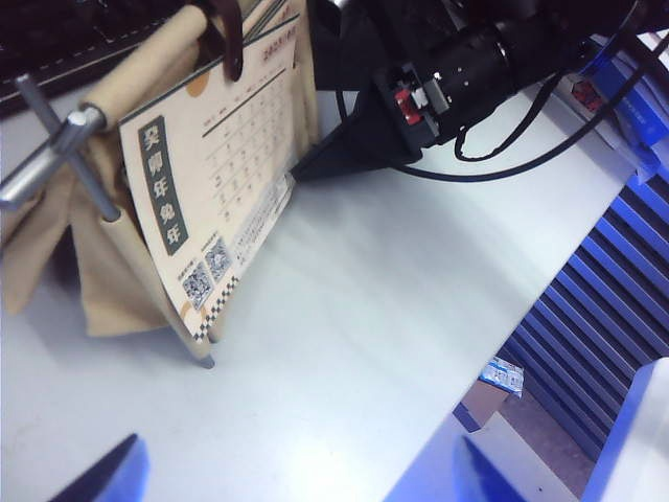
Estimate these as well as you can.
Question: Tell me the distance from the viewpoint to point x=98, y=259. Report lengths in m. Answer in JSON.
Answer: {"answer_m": 0.212}

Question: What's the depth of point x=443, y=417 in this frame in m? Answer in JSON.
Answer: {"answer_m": 0.307}

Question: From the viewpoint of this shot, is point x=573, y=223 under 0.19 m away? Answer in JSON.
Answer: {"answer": false}

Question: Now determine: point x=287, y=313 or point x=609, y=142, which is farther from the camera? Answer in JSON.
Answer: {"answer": "point x=609, y=142"}

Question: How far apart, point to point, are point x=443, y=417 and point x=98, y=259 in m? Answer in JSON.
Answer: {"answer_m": 0.223}

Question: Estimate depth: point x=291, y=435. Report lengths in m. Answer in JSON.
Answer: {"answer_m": 0.270}

